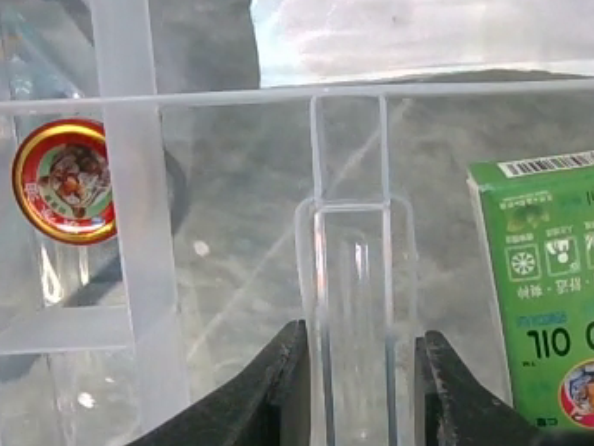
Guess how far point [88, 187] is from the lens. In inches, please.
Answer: About 5.7 inches.
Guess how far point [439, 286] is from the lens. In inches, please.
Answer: About 12.5 inches.
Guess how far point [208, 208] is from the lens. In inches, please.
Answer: About 12.9 inches.
